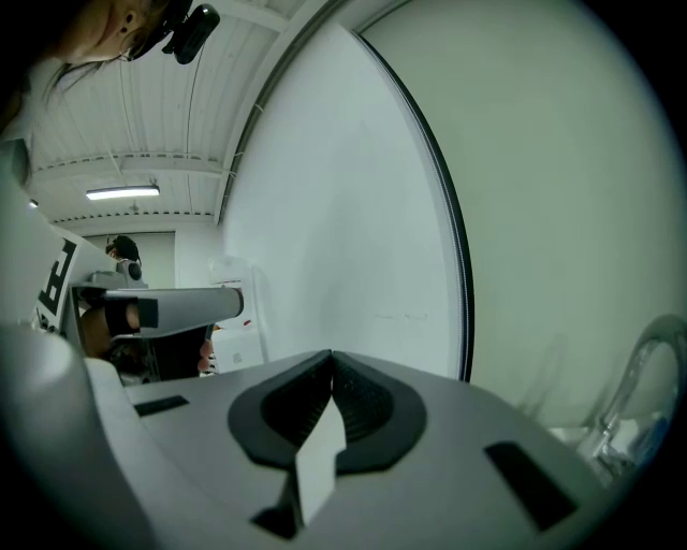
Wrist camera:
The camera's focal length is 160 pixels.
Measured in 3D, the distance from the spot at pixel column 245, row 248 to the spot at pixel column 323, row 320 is 107.6cm.
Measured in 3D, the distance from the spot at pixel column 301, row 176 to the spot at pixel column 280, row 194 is 17.6cm.
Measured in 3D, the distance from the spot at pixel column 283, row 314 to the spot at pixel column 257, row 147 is 130.0cm.
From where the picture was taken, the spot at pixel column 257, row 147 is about 101.4cm away.
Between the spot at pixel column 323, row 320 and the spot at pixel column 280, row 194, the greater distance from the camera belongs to the spot at pixel column 280, row 194.
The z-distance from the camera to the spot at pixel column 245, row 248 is 118.2cm.
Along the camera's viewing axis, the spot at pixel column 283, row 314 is 66.7cm out.
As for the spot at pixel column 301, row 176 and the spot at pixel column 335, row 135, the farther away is the spot at pixel column 301, row 176.
